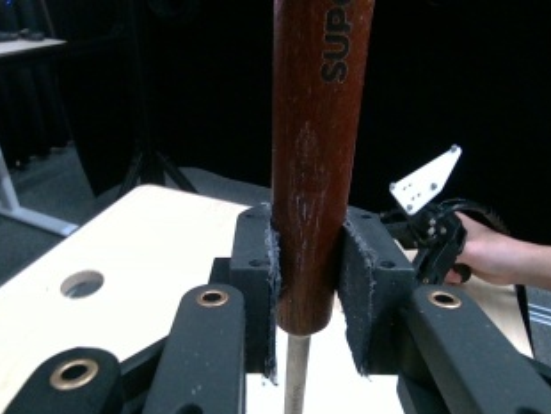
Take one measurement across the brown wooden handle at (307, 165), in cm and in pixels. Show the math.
True size ≈ 1.7 cm
Opposite edges: (272, 162), (350, 169)
Apparent size = √((350 - 272)² + (169 - 162)²) = 78 px
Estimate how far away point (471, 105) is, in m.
1.197
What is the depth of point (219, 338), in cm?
6.0
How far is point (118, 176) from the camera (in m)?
1.696
